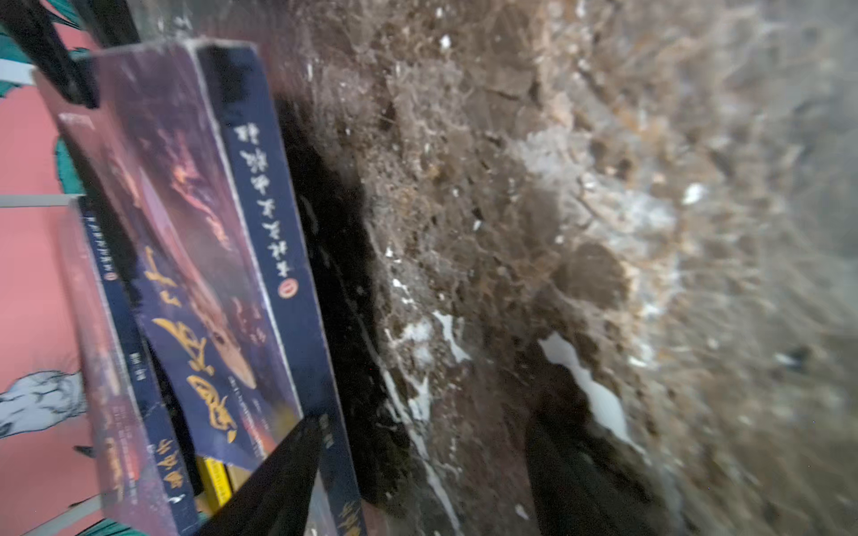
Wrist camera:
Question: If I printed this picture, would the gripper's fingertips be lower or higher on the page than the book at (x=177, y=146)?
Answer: lower

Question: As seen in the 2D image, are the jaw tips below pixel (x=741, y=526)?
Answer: no

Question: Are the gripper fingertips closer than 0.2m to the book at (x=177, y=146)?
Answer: yes

